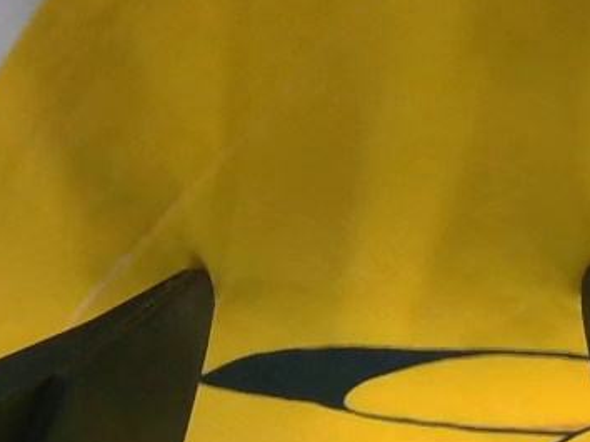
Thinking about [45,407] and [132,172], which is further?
[132,172]

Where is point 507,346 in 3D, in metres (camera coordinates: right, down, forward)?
(0.051, 0.030, 0.152)

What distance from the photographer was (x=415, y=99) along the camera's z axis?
0.392 ft

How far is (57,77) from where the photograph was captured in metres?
0.128

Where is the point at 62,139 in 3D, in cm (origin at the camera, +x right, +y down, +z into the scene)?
(-4.6, -1.6, 13.6)

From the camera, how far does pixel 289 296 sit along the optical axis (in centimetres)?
15.3

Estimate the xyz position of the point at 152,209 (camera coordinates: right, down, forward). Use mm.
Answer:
(-30, -3, 144)

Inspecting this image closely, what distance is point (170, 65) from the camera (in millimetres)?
123

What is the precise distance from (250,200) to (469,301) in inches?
2.13

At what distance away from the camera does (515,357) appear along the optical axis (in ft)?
0.505

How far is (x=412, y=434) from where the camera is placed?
0.568 feet

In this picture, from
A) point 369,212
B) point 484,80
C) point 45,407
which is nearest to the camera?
point 45,407

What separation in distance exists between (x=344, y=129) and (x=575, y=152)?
0.046 m

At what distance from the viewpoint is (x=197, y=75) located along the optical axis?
0.124m

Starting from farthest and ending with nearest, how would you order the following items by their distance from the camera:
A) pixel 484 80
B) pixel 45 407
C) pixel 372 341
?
pixel 372 341 → pixel 484 80 → pixel 45 407

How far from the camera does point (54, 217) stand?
0.148 metres

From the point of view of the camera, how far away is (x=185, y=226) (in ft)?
0.478

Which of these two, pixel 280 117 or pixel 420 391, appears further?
pixel 420 391

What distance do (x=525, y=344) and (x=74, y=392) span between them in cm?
10.3

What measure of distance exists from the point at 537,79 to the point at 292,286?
0.071 meters

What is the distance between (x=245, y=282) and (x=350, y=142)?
0.148 ft

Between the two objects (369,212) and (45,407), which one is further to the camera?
(369,212)

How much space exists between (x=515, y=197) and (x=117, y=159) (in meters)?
0.081
